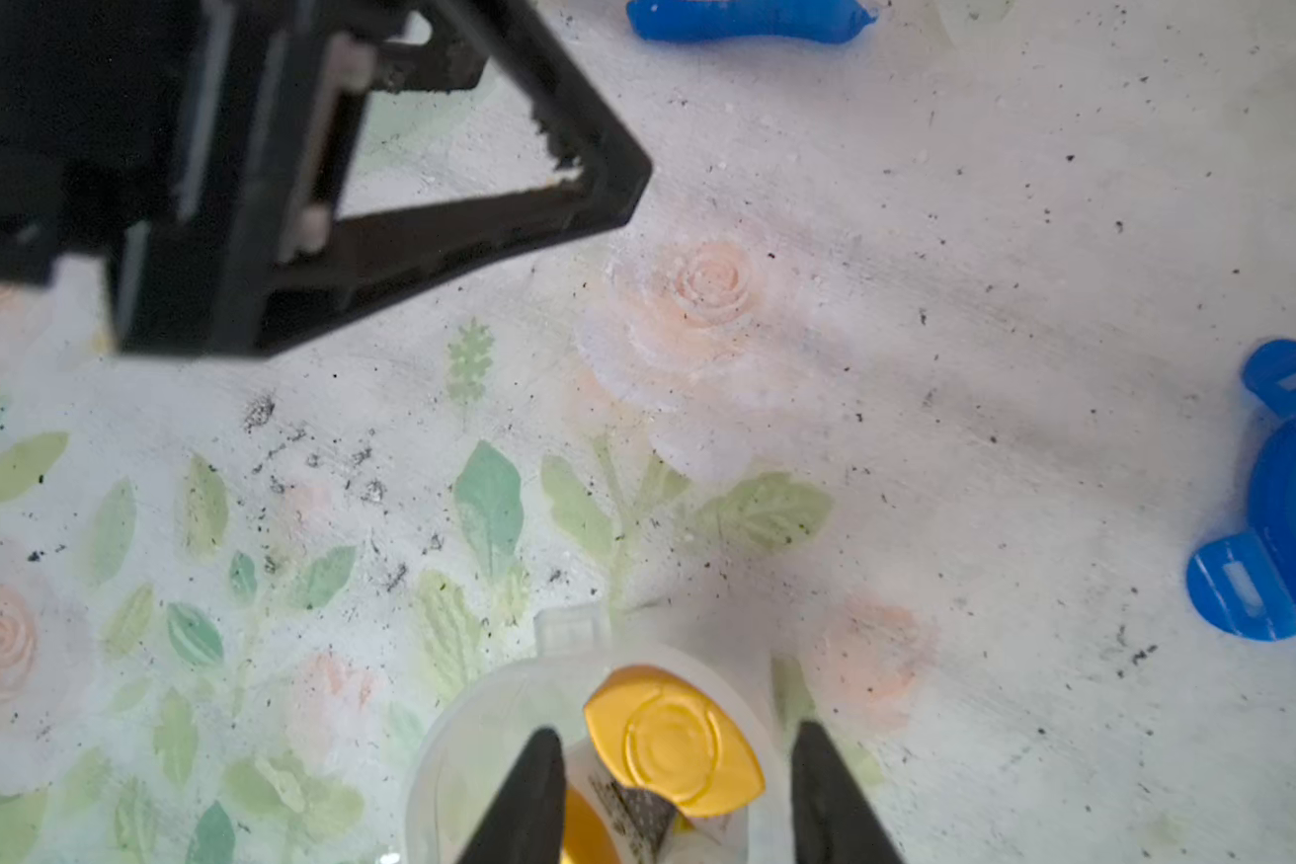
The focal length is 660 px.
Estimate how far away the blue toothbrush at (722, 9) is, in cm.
28.8
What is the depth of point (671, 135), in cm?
29.9
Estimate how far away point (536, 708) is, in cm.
26.6
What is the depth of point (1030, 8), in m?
0.280
